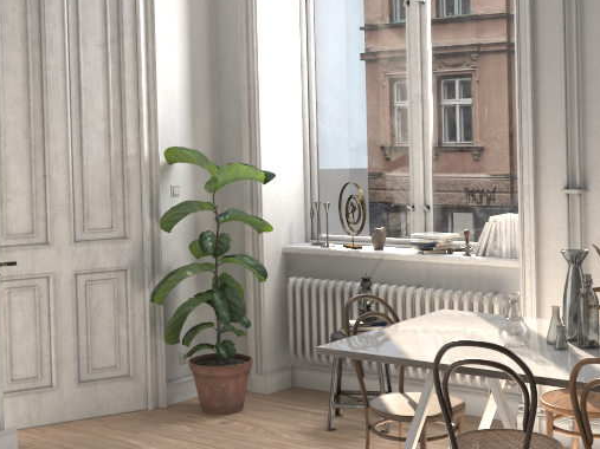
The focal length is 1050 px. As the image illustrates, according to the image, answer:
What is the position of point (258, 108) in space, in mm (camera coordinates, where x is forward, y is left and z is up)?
(6762, 268, 756)

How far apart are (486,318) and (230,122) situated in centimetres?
251

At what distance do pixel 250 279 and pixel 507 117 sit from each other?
1947mm

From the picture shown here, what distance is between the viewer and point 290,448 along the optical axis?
573cm

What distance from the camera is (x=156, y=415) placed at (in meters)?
6.44

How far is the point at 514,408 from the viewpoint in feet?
20.2

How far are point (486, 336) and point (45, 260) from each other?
2.77m

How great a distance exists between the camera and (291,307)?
686cm

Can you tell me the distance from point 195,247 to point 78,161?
941 millimetres

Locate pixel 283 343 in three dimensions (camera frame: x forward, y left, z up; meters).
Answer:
(7.05, 0.11, -0.79)

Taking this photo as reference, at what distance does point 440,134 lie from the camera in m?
6.56

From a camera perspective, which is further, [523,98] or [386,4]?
[386,4]

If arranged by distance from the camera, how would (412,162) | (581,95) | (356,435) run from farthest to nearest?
(412,162) > (356,435) > (581,95)

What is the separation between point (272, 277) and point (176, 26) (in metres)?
1.75

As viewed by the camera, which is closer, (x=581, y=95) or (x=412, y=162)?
(x=581, y=95)

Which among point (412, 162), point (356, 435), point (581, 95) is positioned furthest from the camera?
point (412, 162)

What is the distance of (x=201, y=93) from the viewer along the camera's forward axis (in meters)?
6.85

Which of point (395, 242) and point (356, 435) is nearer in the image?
point (356, 435)

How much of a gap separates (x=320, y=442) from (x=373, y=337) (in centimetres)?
133

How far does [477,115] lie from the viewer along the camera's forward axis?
6399 millimetres

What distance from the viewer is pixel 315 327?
22.2 feet

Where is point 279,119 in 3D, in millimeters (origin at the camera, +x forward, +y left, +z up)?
(6933, 134, 695)

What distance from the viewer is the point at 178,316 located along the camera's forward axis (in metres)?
6.48
